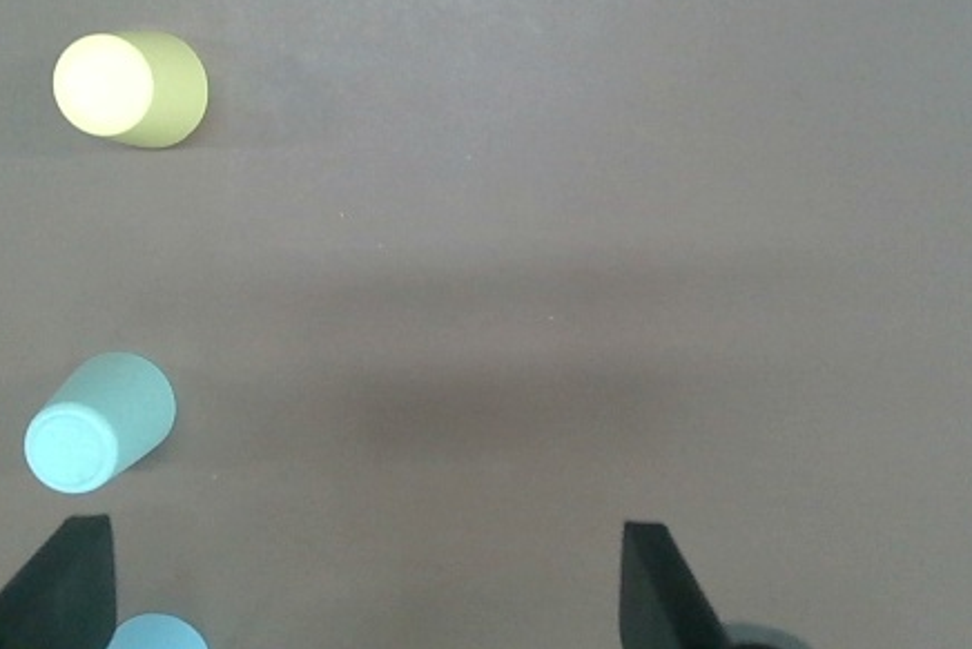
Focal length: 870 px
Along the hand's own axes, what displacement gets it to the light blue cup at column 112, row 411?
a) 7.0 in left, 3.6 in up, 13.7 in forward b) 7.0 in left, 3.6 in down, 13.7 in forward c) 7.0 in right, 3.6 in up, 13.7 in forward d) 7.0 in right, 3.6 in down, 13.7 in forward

b)

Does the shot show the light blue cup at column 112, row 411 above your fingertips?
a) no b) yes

b)

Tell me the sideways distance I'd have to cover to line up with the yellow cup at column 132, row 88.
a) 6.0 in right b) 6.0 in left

b)

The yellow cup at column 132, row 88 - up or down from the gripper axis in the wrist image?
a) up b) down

a)

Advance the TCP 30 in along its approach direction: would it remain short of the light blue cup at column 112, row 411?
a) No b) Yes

a)

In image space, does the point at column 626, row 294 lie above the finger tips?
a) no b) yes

b)

